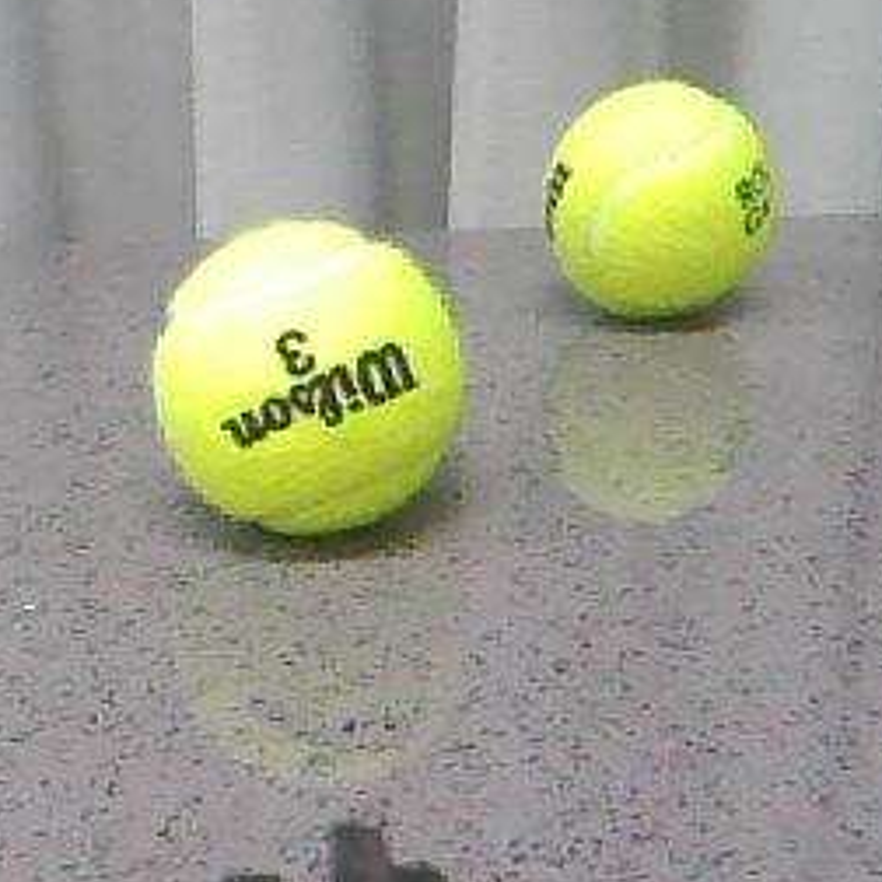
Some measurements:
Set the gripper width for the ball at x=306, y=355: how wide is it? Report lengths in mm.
67 mm.
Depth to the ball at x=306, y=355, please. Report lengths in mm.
358 mm.
